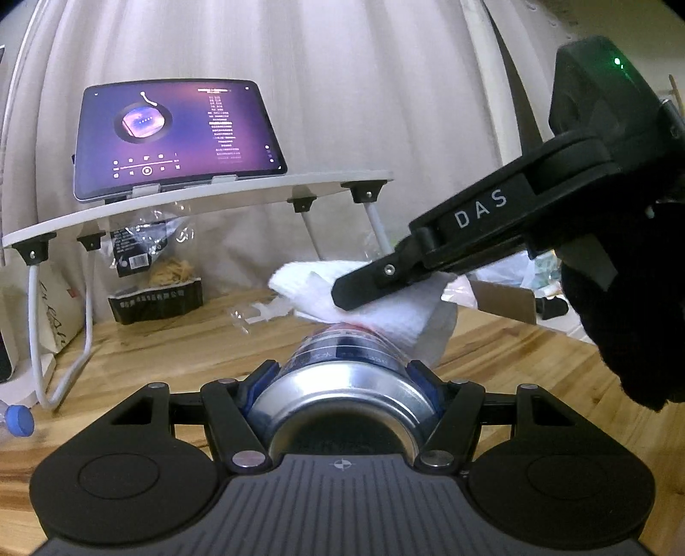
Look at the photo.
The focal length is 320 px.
sensor-to-surface at (229, 104) distance: 32.6 cm
depth reading for the surface at (155, 292): 57.9 cm
more distant of the surface at (237, 519) / the surface at (540, 354): the surface at (540, 354)
range the surface at (229, 104) to the surface at (237, 519): 40.7 cm
closer: the surface at (509, 348) or the surface at (156, 190): the surface at (156, 190)
the surface at (194, 105) z distance from camera: 29.9 cm
